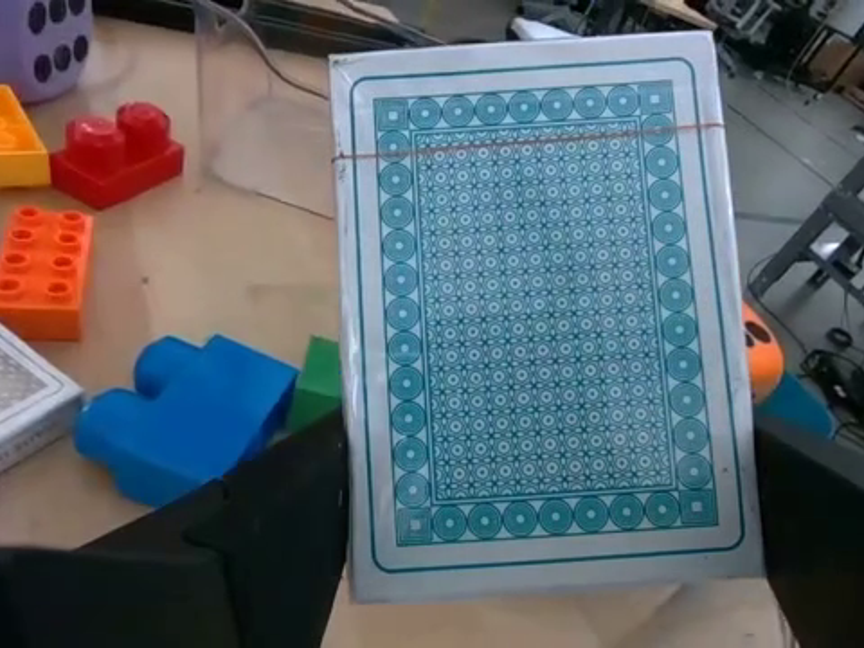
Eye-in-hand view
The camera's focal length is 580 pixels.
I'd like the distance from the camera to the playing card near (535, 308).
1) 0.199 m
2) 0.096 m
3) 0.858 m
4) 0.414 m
2
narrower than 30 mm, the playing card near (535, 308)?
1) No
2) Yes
1
